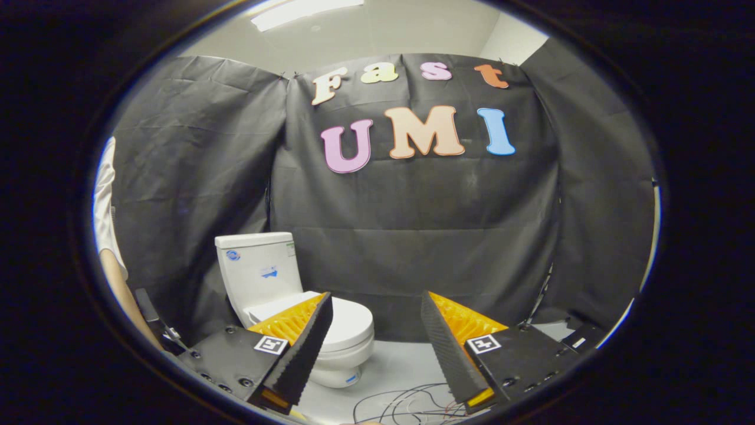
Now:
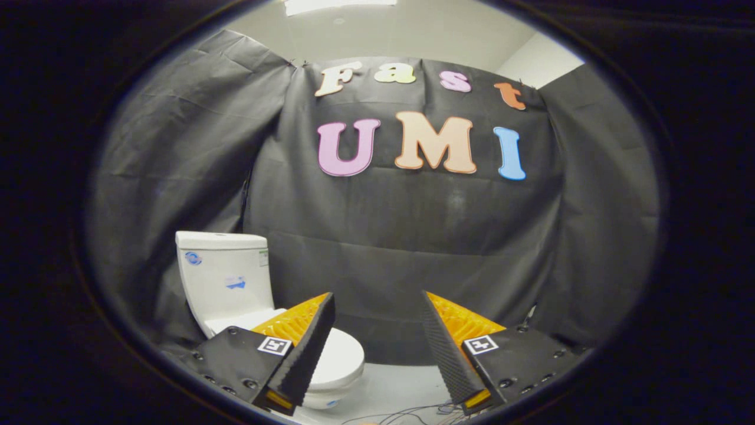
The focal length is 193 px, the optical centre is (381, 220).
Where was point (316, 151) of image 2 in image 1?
[323, 154]
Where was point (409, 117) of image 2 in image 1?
[396, 112]
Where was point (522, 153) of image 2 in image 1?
[509, 129]
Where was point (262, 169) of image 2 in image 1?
[279, 175]
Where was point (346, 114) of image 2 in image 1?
[342, 118]
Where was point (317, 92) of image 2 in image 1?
[313, 101]
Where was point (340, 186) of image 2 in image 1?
[348, 181]
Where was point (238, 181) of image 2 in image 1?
[261, 189]
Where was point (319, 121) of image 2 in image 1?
[320, 128]
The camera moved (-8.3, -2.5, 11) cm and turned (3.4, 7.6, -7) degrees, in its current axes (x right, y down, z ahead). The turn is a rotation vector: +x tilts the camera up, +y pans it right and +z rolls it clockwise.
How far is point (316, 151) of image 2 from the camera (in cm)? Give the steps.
In image 1: (323, 154)
Lens distortion: too large to triangulate
Depth ≈ 80.1 cm
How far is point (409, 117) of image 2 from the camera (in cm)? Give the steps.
In image 1: (396, 112)
Lens distortion: too large to triangulate
Depth ≈ 71.9 cm
